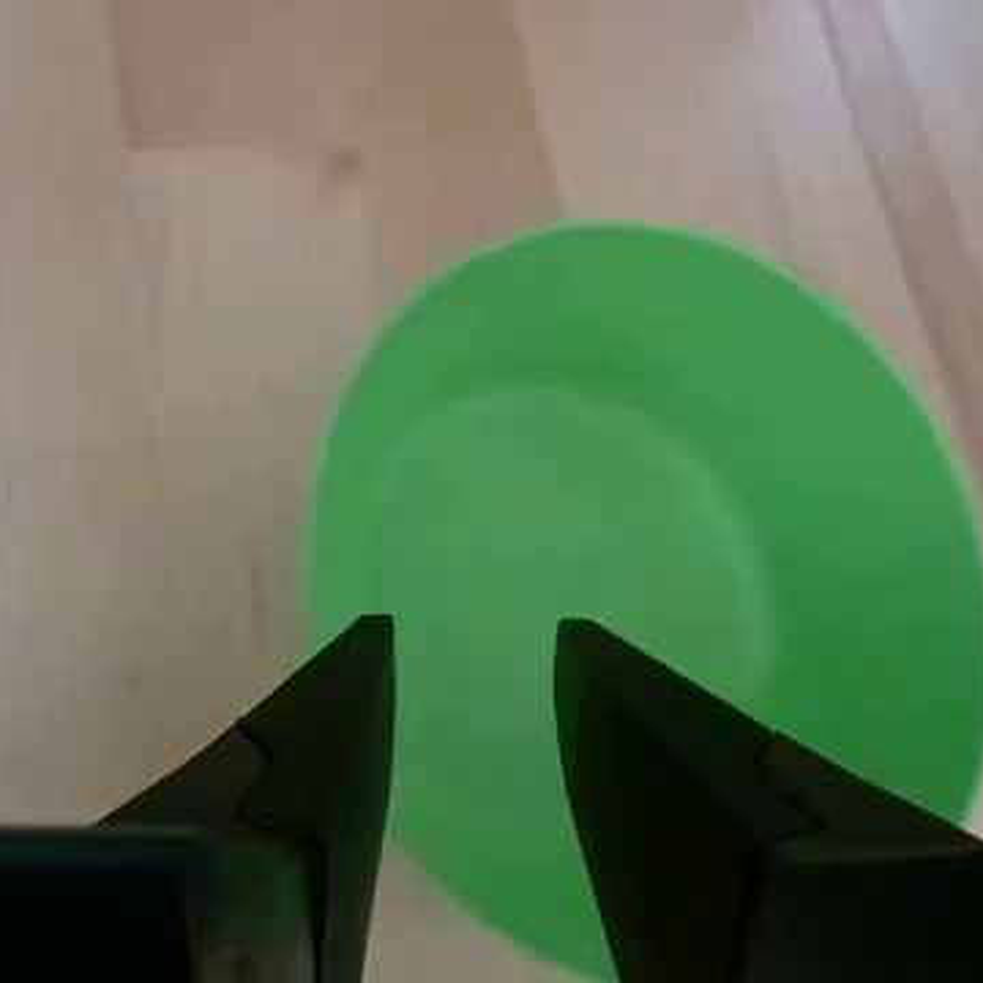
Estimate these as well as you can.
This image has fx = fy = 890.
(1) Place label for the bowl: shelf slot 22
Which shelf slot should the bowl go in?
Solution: The bowl should go in shelf slot 22.
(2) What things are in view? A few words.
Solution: Bowl, wooden surface, gripper fingers
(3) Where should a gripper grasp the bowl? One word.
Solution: Rim
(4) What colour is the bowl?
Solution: The bowl is green.
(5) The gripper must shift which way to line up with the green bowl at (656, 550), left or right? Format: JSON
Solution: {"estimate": "right"}
